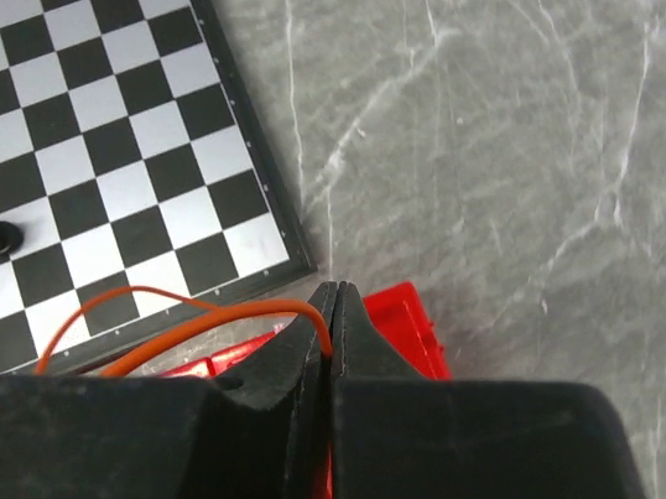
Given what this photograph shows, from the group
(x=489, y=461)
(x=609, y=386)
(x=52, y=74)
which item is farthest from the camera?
(x=52, y=74)

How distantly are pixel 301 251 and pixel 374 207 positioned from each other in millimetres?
67

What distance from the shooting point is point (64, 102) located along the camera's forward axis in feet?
1.189

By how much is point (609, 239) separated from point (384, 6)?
0.255m

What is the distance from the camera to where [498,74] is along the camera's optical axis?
37.7cm

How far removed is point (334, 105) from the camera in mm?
377

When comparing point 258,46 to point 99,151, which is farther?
point 258,46

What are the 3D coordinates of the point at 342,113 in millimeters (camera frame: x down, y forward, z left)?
(-106, 376, -7)

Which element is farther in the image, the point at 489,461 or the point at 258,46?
the point at 258,46

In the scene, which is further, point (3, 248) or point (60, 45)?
point (60, 45)

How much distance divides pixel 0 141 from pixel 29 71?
0.189ft

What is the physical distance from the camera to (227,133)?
35.4cm

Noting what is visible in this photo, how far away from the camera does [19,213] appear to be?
348mm

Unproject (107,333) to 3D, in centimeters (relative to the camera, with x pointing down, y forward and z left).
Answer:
(5.6, 33.2, 15.1)

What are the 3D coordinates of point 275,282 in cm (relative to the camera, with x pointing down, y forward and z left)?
(2.3, 33.5, 3.9)

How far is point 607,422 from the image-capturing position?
32 mm

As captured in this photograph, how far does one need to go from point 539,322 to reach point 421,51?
228 mm

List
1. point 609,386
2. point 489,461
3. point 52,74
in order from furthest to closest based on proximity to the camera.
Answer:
point 52,74 > point 609,386 > point 489,461

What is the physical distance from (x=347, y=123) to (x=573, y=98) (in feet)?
0.593

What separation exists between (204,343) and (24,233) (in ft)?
0.484

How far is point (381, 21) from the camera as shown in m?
0.388

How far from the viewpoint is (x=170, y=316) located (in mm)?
333

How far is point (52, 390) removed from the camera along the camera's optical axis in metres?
0.035
